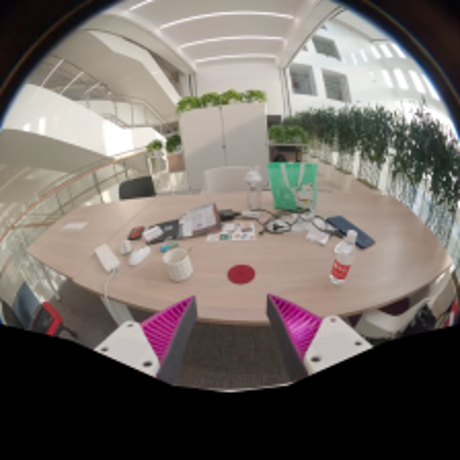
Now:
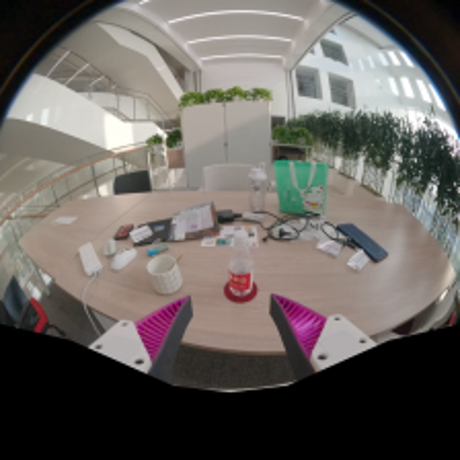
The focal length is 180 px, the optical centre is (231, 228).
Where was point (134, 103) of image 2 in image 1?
[132, 109]
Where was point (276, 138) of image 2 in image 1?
[272, 138]
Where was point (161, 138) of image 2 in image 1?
[161, 143]
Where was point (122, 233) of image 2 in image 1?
[134, 233]
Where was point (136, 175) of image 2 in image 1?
[140, 181]
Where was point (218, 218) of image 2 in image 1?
[220, 217]
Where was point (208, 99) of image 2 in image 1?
[204, 103]
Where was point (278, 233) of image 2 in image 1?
[272, 227]
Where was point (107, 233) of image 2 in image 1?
[120, 234]
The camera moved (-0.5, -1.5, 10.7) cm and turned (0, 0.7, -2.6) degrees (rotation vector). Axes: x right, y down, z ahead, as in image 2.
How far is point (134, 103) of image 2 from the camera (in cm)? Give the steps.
In image 1: (132, 109)
Lens distortion: too large to triangulate
Estimated depth ~ 370.1 cm
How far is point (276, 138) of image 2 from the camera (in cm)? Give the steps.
In image 1: (272, 138)
Lens distortion: too large to triangulate
Estimated depth ~ 271.3 cm
